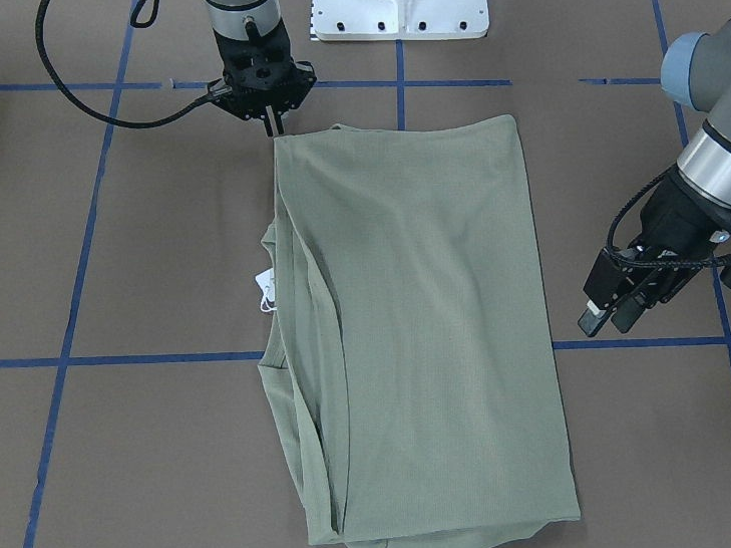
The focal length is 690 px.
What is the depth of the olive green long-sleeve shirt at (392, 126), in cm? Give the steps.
Edge pixels: (275, 137), (508, 115)
Physical size ~ 31.9 cm
Size in the image = sqrt((508 - 275)**2 + (137 - 115)**2) = 234 px
Depth = focal length * physical size / size in the image = 690 * 31.9 / 234 = 94.1 cm
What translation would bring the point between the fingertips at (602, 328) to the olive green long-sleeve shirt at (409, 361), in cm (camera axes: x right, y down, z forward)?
-20.4, 5.0, 10.9
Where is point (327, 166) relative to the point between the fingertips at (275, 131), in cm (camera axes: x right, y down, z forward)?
7.0, 4.6, -0.4
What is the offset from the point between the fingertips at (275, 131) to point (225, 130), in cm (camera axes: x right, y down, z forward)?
-7.9, -0.9, 3.9
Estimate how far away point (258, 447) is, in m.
0.780
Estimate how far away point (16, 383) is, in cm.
79.9
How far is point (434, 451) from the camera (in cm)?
77.8
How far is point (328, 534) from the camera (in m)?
0.719
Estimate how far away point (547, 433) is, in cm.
78.6
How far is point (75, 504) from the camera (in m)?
0.750
